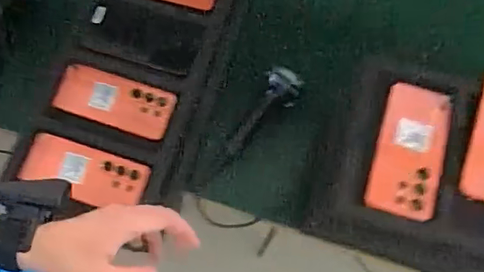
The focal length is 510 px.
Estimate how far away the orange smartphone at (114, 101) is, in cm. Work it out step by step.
Opposite edges: (59, 82), (170, 118)
True size across the line of sight: about 17.2 cm
Size in the image = sqrt((170 - 59)^2 + (118 - 82)^2) = 117 px
Distance = focal length * true size / size in the image = 510 * 17.2 / 117 = 75.0 cm
